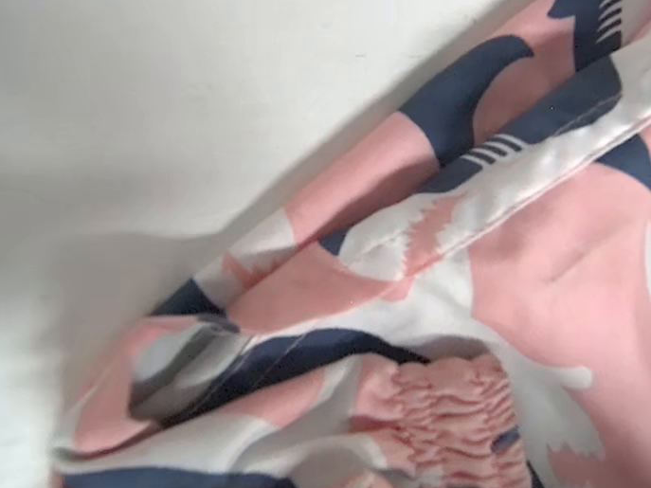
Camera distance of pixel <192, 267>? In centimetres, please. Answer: I'd say 14.9 cm.
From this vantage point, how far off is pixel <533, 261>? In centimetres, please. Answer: Estimated at 16.5 cm.
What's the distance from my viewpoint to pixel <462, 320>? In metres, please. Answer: The camera is 0.165 m from pixel <462, 320>.
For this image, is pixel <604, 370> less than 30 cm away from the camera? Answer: yep
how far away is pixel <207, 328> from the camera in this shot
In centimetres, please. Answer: Looks like 14.4 cm.
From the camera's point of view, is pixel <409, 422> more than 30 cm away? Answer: nope
